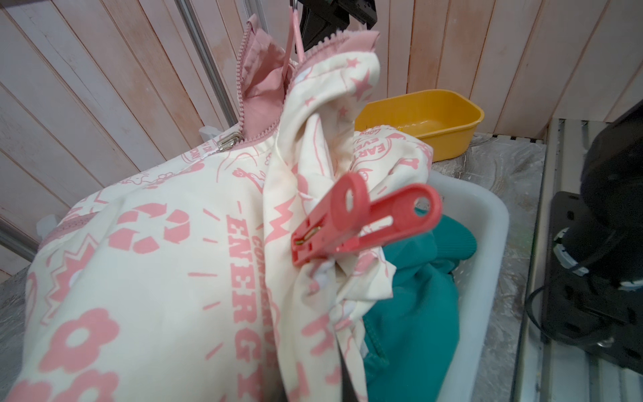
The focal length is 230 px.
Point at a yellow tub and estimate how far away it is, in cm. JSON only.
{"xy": [434, 115], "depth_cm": 47.2}
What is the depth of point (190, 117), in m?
0.609
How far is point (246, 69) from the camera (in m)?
0.192
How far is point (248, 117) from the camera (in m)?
0.204
